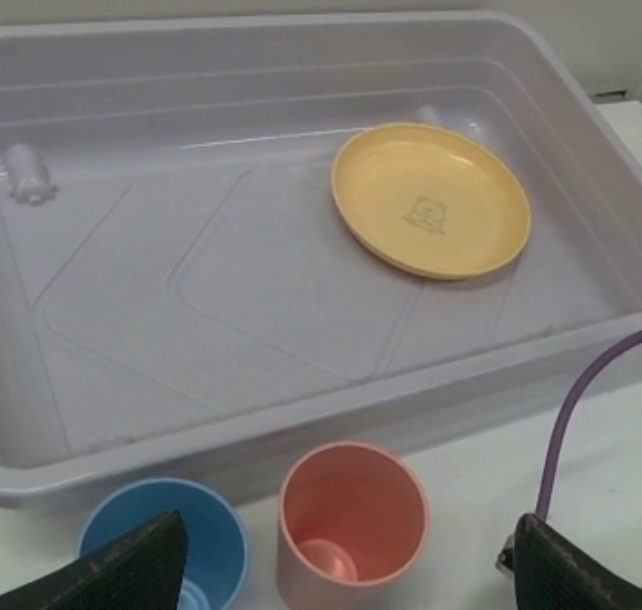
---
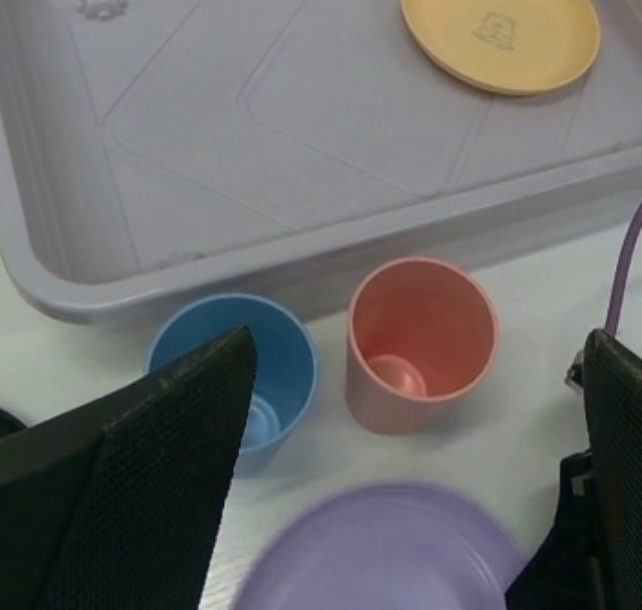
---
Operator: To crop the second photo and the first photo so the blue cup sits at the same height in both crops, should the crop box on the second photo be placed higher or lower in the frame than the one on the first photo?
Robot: higher
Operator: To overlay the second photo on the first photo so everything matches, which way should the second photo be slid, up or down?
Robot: down
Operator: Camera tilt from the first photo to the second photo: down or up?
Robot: down
